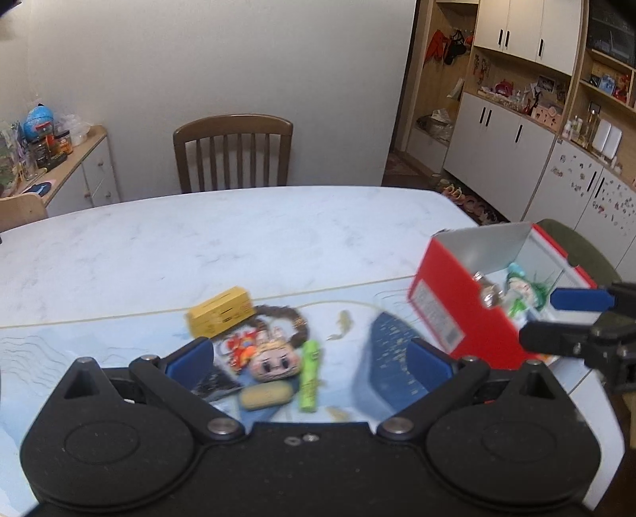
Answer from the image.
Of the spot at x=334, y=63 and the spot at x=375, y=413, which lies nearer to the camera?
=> spot at x=375, y=413
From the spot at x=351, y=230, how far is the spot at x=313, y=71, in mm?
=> 871
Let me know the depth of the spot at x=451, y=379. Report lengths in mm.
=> 79
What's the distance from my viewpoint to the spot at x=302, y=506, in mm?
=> 38
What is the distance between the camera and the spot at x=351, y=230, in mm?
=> 510
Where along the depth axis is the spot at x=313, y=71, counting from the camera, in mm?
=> 990
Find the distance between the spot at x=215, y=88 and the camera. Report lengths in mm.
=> 923
